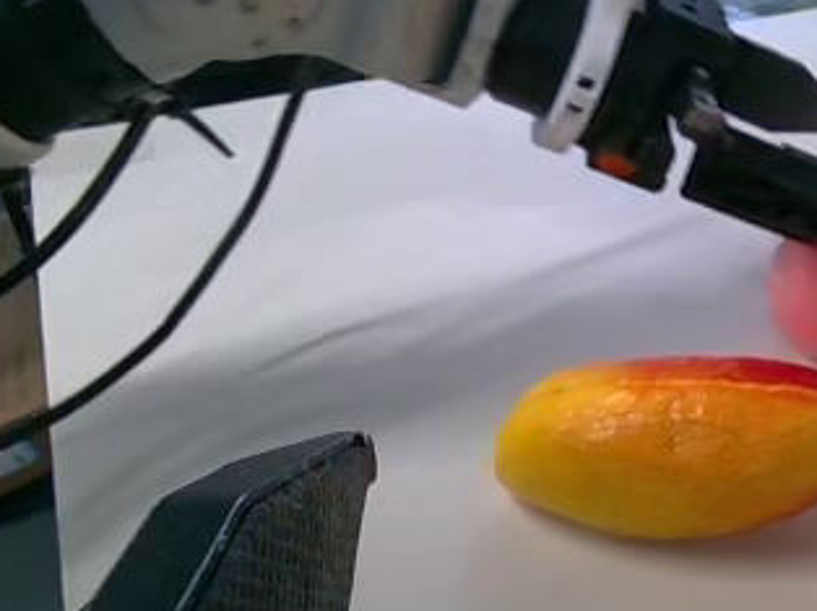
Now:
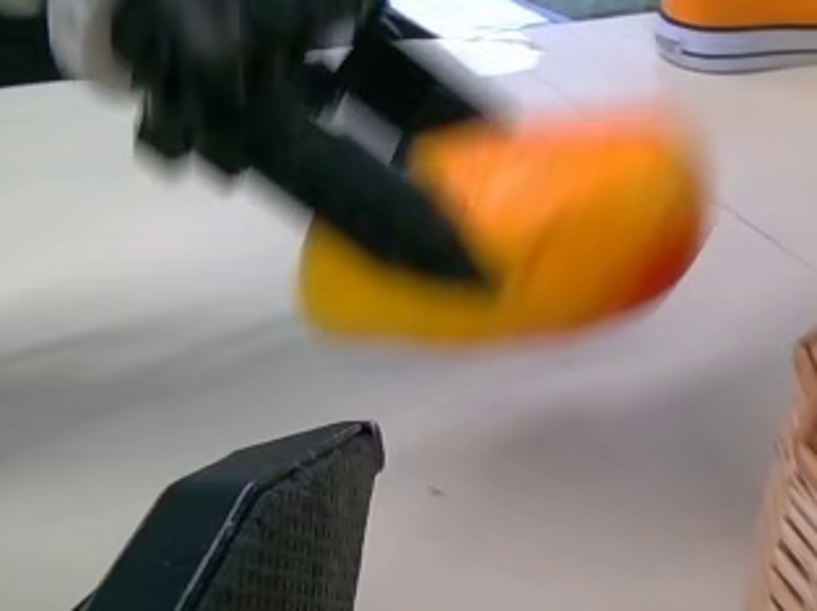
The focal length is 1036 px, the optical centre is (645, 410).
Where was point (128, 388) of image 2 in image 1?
[375, 371]
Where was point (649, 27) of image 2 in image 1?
out of view
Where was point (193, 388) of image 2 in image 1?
[431, 372]
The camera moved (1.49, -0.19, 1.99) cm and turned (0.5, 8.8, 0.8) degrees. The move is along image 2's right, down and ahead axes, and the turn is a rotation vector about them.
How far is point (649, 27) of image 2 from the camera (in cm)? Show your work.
In image 1: out of view, so can't triangulate
Depth by eye ≈ 73.3 cm
